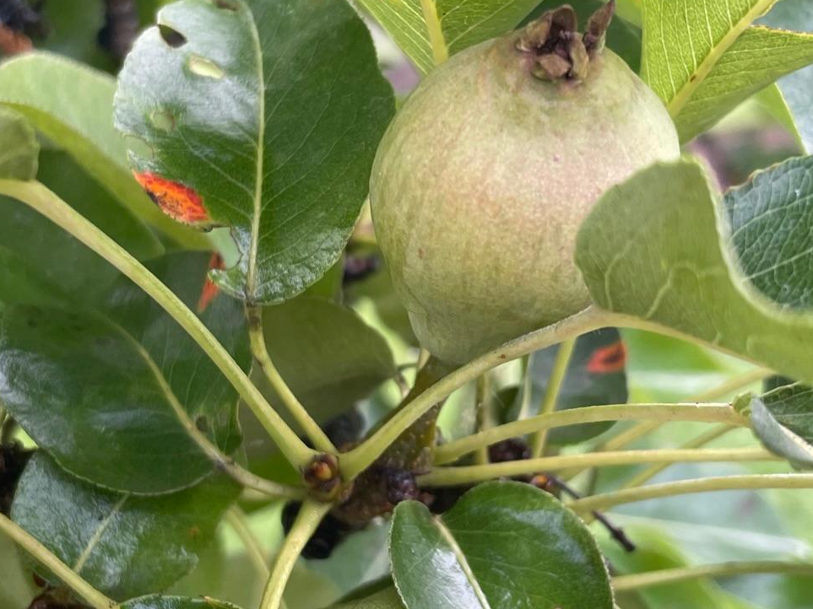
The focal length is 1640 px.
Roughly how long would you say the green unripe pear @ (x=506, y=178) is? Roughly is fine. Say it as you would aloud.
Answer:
four centimetres
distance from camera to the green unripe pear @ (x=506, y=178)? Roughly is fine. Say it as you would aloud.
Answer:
seventeen centimetres
